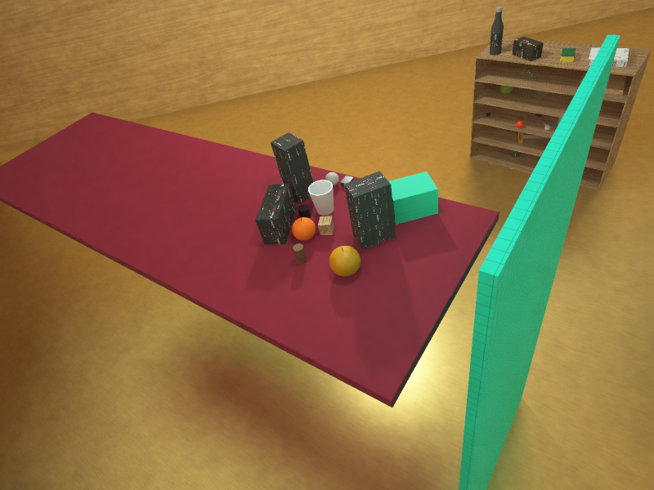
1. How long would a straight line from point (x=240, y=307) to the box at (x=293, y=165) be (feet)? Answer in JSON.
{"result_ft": 1.4}
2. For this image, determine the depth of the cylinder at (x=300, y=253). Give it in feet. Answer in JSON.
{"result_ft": 3.7}
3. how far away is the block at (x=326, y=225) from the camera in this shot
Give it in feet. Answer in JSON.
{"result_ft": 3.9}
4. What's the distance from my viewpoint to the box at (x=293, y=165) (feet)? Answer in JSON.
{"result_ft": 4.1}
